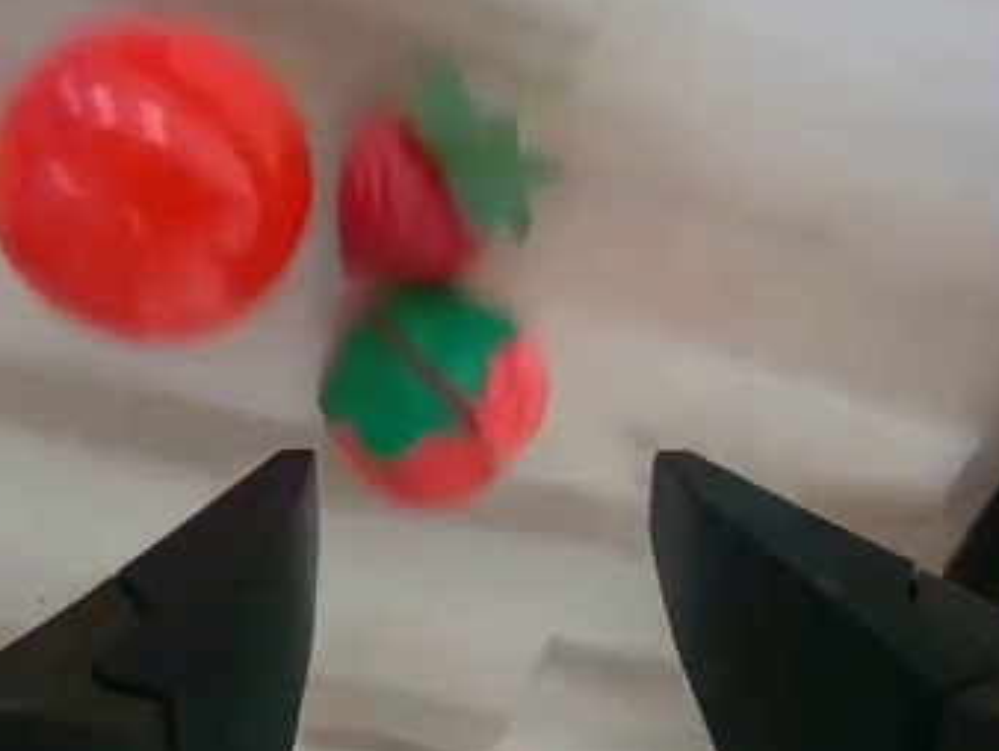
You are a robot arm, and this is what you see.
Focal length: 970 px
Using the camera on the wrist, should the hand be nudged up or down to point right at the red tomato at pixel (149, 158)?
Up.

Determine the displacement, expressed in the gripper frame, that brings the fingertips to the strawberry at pixel (444, 172). Use centimetres.
Left: 0.6 cm; up: 2.2 cm; forward: 7.2 cm.

Tell me how much farther the gripper must advance to line up with the red tomato at pixel (149, 158). Use centimetres.
5.5 cm.

sideways offset the red tomato at pixel (149, 158) vs gripper
Use centimetres.
Left: 5.2 cm.

